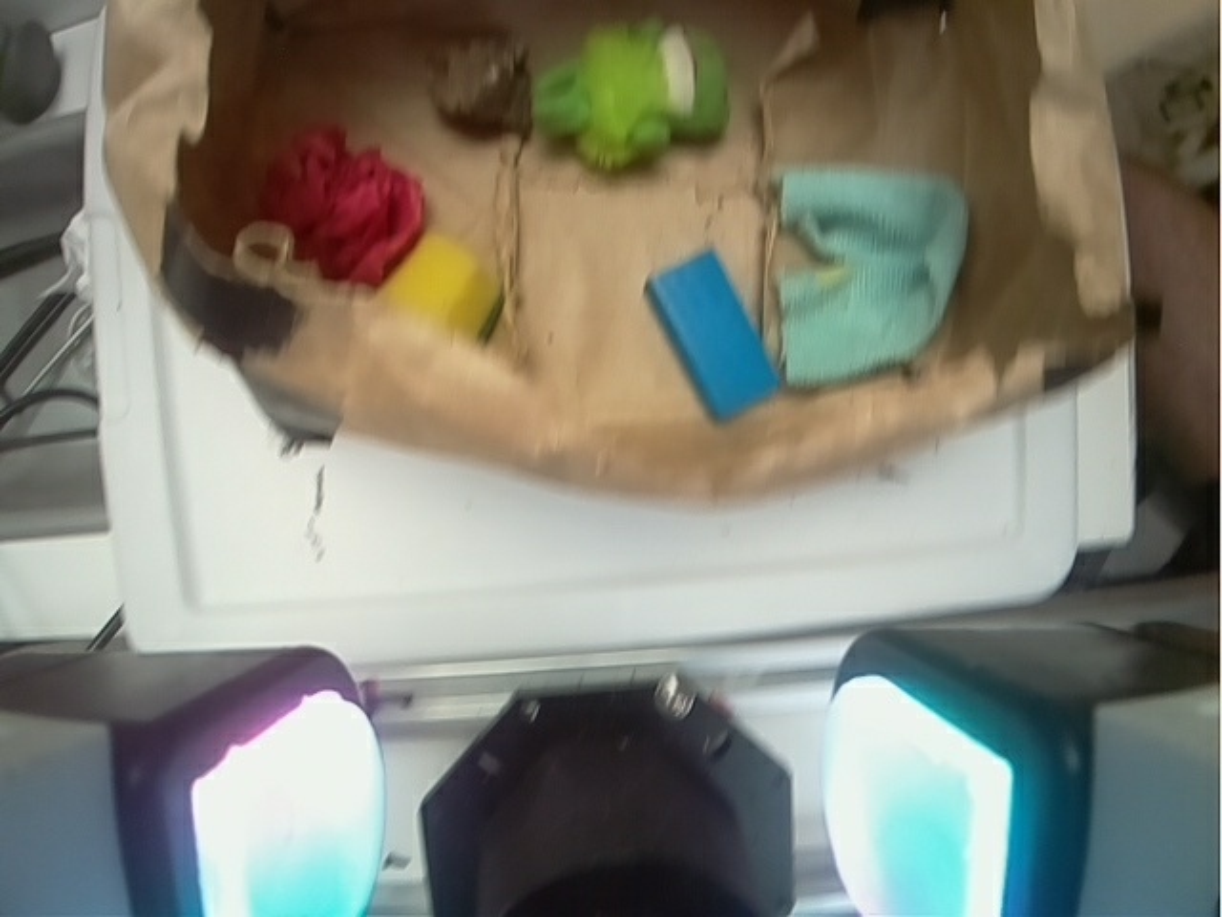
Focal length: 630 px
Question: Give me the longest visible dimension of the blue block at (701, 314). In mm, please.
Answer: Maybe 63 mm.

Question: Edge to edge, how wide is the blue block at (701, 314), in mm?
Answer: Close to 31 mm.

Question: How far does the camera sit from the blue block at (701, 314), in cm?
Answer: 24.8 cm.

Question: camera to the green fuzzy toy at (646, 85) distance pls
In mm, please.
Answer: Around 218 mm.

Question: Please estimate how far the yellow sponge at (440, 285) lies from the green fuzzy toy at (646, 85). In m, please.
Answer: It's about 0.102 m.

